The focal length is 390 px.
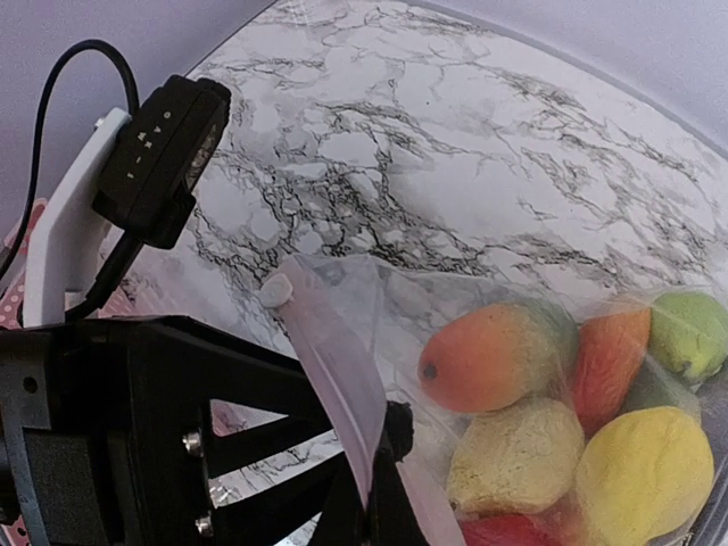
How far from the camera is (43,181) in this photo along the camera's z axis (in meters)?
0.394

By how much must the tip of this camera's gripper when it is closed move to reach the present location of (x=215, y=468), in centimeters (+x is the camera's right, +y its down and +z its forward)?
(-5.6, 2.4, 3.6)

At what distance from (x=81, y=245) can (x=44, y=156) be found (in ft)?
1.458

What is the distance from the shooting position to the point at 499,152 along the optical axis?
1.060ft

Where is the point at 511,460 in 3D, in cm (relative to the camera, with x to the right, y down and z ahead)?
(7.5, 9.1, 16.3)

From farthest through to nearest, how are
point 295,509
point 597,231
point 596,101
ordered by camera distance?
1. point 596,101
2. point 597,231
3. point 295,509

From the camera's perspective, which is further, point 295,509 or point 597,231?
point 597,231

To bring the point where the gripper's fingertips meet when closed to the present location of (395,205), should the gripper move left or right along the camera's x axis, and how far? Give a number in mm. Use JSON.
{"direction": "right", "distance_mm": 30}

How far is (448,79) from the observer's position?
1.192ft

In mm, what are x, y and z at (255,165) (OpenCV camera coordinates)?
(-94, -98, 353)

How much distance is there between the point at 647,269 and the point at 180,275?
15.88 inches

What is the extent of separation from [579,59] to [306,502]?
0.497 m

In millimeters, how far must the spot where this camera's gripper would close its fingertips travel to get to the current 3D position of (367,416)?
13

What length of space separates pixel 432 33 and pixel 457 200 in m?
0.235

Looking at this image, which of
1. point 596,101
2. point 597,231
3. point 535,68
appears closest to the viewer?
point 597,231

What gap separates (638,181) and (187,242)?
42.4 cm

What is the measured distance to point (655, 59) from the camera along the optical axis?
30.3cm

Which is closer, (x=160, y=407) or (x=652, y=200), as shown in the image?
(x=160, y=407)

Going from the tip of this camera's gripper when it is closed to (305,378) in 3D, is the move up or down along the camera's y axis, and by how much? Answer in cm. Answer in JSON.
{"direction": "up", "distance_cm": 2.2}

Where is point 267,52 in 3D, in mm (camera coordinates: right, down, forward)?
(-106, -263, 418)

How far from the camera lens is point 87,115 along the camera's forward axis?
0.405 m

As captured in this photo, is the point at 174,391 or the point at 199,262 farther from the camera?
the point at 199,262

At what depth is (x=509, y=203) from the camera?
30.5cm

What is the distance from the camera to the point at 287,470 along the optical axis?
0.252m

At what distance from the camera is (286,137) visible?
0.361m

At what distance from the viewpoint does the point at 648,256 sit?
0.270 m

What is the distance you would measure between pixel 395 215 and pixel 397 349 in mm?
108
